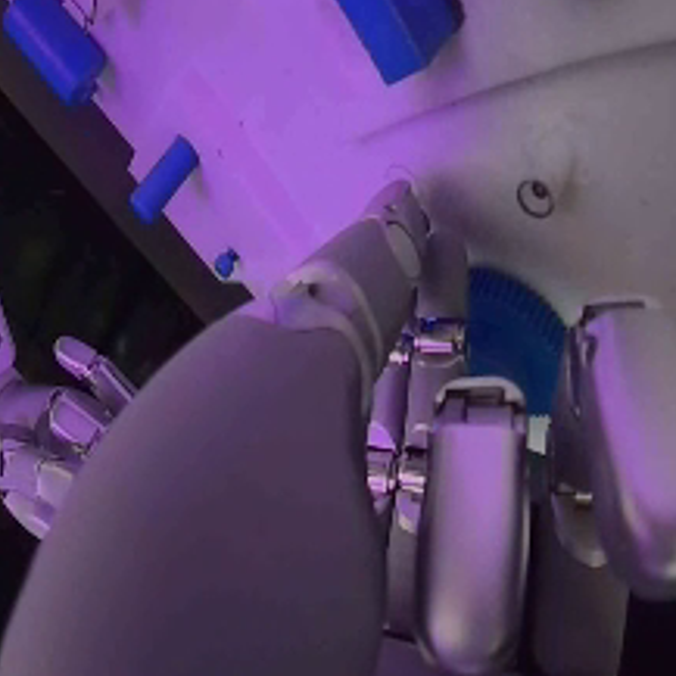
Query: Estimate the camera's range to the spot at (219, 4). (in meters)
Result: Roughly 0.128 meters from the viewpoint.
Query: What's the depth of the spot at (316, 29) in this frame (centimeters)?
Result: About 10.7 centimeters from the camera.
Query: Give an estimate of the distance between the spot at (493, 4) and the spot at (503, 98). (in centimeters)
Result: Around 2.4 centimeters, point to point.
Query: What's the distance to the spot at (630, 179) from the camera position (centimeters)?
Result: The camera is 8.4 centimeters from the spot at (630, 179).
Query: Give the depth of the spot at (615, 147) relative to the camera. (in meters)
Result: 0.082 meters from the camera.
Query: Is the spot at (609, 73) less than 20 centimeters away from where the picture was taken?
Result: yes
